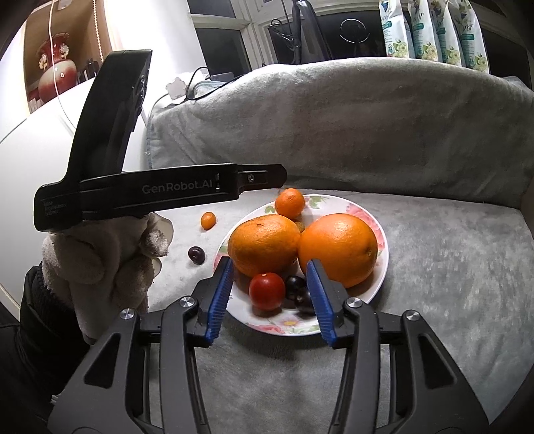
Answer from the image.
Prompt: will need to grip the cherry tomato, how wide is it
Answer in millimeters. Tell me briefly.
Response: 30 mm

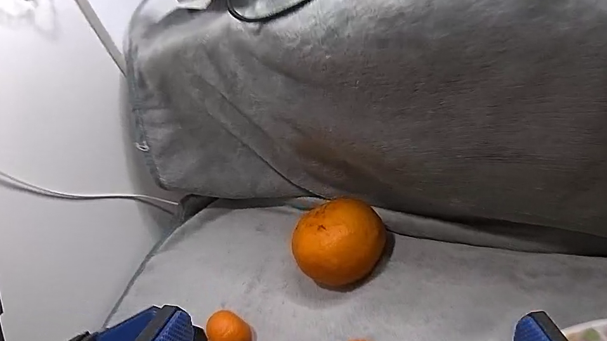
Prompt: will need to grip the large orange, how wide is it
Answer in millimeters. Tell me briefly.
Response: 71 mm

